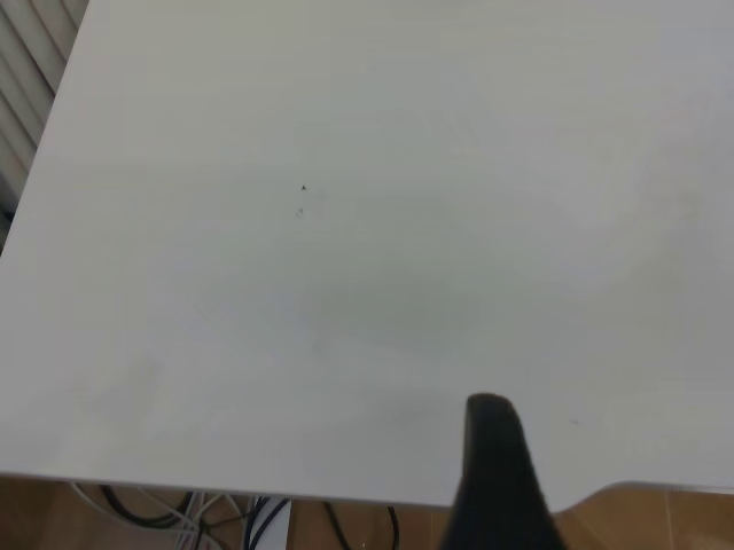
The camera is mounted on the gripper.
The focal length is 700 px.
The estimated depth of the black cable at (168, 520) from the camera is 1.557 meters.
